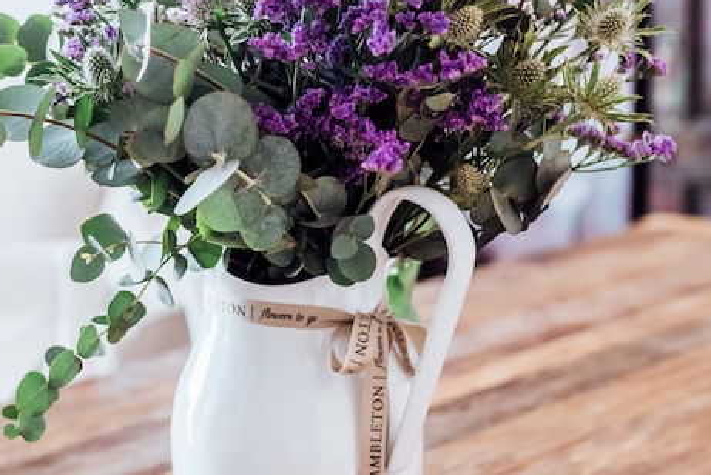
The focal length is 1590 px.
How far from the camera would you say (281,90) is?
0.77 metres

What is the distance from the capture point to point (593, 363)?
1.40 meters

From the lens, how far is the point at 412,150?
0.77 m

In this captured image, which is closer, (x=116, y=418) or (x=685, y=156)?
(x=116, y=418)

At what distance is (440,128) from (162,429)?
1.65ft

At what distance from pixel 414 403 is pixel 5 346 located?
1.13m

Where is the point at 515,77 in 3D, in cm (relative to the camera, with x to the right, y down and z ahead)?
(8, -8, 80)

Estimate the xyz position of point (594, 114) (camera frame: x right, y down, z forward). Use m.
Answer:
(0.12, -0.06, 0.81)

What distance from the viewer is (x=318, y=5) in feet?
2.43

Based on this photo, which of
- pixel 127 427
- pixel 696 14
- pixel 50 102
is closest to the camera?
pixel 50 102

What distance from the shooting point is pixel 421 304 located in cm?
157

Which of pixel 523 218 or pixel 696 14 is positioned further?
pixel 696 14

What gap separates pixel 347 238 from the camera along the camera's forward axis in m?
0.77

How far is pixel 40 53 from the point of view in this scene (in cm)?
76

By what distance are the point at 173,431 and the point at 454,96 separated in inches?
9.5

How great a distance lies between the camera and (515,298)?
5.37ft

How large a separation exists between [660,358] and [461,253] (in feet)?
2.19

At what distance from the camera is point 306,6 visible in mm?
753

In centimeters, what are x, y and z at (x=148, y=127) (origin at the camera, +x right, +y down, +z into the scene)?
(-10, -5, 74)

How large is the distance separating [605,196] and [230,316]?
2.20 m

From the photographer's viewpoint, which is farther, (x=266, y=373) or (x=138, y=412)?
(x=138, y=412)

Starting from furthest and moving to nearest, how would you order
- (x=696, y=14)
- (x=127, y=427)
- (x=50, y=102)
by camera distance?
1. (x=696, y=14)
2. (x=127, y=427)
3. (x=50, y=102)

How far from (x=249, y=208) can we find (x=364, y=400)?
14 centimetres
